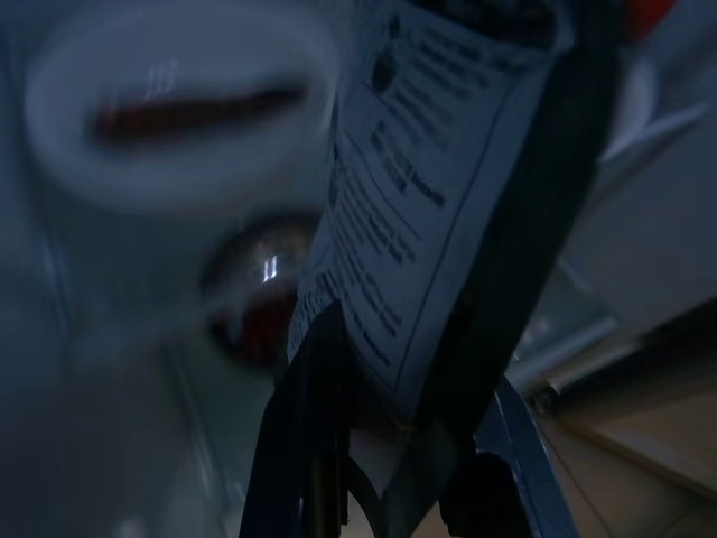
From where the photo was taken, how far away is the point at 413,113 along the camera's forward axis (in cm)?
6.0

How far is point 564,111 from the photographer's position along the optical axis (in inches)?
1.92

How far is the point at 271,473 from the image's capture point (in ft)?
0.205

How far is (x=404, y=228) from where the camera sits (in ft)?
0.201

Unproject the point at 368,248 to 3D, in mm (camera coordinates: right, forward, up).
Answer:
(1, 70, 3)

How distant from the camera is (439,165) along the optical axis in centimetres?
5.7

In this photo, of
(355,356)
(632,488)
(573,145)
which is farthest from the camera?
(632,488)

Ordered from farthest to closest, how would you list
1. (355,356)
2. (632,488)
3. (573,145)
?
(632,488) > (355,356) > (573,145)

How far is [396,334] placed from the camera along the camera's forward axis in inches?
2.54

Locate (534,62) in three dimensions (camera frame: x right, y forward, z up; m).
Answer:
(0.020, 0.051, 0.024)

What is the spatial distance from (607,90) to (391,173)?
0.028m

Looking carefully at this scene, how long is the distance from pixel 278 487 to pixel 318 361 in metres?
0.019

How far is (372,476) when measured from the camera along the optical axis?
7.8 centimetres

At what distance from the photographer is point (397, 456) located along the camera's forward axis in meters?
0.072

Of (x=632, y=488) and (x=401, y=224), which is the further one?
(x=632, y=488)

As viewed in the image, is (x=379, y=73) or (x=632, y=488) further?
(x=632, y=488)

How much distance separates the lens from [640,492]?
87.4cm

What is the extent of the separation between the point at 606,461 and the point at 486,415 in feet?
3.304

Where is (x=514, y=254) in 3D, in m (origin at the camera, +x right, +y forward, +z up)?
(0.019, 0.056, 0.002)

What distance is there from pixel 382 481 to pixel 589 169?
2.27 inches

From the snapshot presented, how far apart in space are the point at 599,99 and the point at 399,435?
0.053m

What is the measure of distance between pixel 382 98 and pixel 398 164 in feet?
0.040
